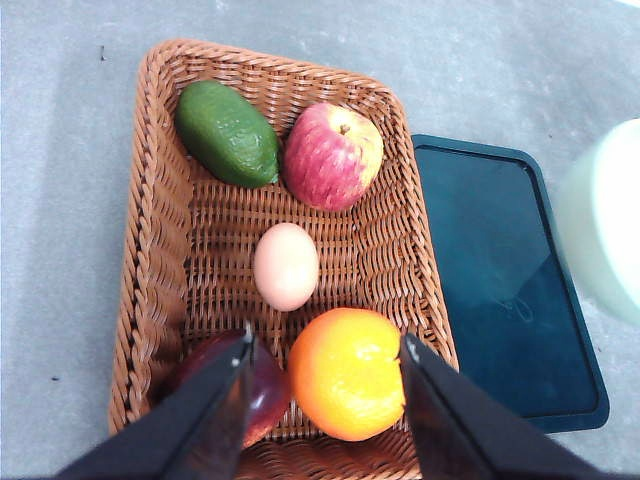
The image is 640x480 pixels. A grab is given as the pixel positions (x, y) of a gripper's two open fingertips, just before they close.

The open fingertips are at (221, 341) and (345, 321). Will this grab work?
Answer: No

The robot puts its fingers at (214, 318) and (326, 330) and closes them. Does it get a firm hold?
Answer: No

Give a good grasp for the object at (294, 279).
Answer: [[233, 270], [322, 276]]

